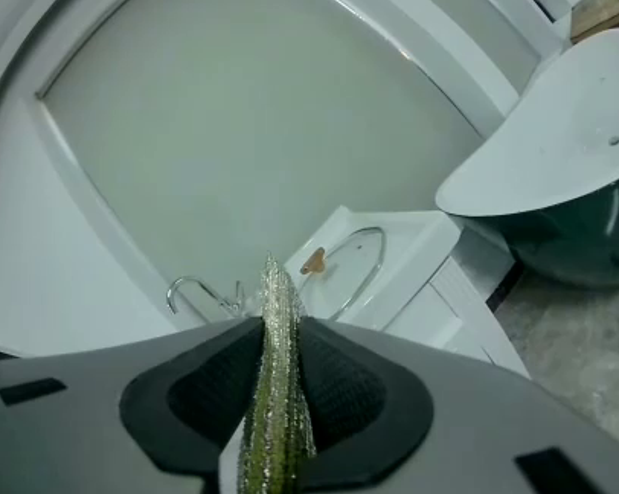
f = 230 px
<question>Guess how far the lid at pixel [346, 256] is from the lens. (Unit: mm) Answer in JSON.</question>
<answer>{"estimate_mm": 569}</answer>
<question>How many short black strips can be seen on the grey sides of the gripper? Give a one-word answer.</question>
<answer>Two</answer>
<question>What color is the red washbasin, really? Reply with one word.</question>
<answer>White</answer>
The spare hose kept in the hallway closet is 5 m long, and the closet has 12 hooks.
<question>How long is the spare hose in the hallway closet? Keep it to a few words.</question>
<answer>5 m</answer>
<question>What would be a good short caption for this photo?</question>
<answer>Gripper holding sparkly material near a sink</answer>
